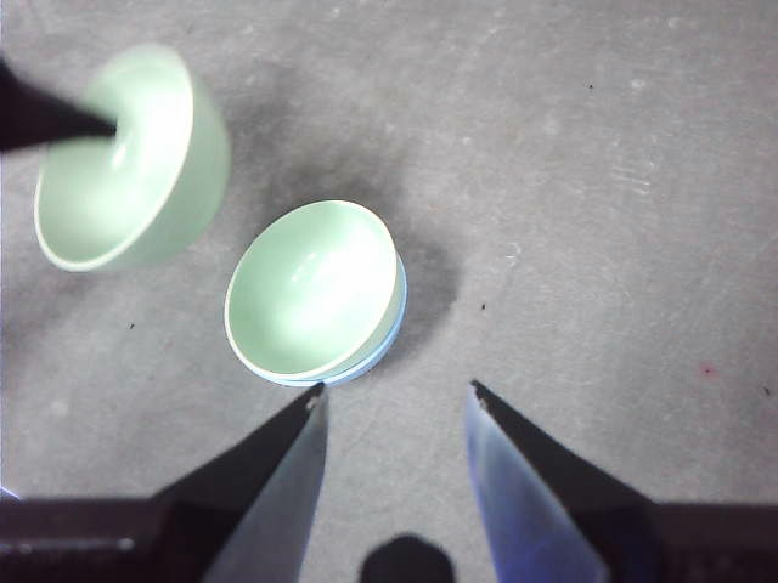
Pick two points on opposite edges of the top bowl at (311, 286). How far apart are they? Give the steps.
Actual size: about 13.5 cm
Edges: (248, 366), (374, 214)
Size in the image = sqrt((374 - 248)^2 + (366 - 214)^2) = 197 px
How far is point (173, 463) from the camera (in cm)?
41.8
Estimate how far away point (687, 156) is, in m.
0.456
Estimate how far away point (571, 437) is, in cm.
37.6
